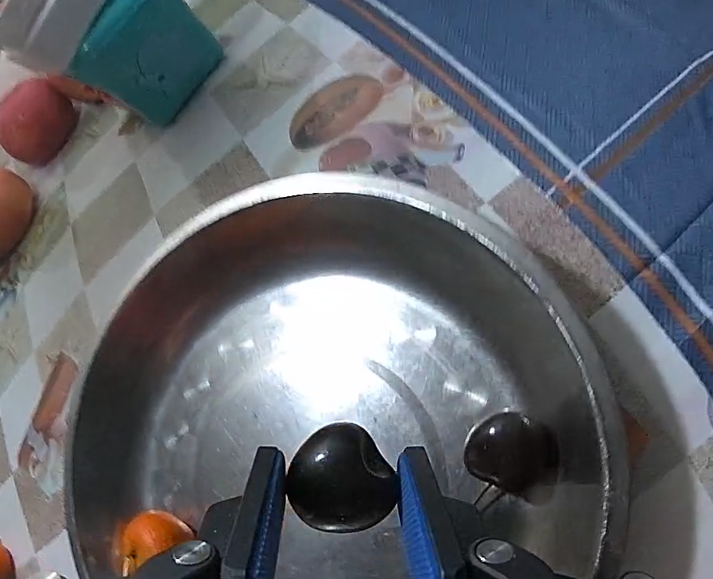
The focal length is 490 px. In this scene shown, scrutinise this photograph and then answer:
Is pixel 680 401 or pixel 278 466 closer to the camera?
pixel 278 466

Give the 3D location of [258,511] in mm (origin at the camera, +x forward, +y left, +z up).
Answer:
(87, 19, -44)

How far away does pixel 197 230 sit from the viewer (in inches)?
8.10

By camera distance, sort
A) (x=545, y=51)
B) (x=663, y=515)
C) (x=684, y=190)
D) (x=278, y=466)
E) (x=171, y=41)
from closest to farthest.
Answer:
(x=278, y=466)
(x=663, y=515)
(x=684, y=190)
(x=545, y=51)
(x=171, y=41)

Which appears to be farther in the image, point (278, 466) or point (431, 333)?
point (431, 333)

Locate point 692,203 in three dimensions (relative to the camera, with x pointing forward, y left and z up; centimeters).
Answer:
(16.0, -13.4, 3.8)

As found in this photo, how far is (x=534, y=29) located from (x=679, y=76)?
0.076 m

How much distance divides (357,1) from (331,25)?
2.4 cm

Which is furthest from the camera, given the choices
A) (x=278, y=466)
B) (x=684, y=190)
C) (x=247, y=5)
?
(x=247, y=5)

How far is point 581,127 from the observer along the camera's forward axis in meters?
0.187

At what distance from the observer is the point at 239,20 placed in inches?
12.10

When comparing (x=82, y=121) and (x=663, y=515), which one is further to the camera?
(x=82, y=121)

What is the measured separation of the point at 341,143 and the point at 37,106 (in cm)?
28.1

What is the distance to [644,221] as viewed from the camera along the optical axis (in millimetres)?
166

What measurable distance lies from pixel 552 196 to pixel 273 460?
147 millimetres

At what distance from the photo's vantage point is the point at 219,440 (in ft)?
0.679

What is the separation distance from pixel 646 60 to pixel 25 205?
43.2 cm

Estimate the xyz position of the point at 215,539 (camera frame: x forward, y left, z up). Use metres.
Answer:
(0.081, 0.027, -0.047)

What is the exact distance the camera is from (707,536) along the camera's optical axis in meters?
0.121

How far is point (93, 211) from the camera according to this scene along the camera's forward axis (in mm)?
298

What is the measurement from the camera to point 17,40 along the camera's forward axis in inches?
7.49

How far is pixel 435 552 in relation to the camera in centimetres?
7.5

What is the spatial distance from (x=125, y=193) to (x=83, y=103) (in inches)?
6.57
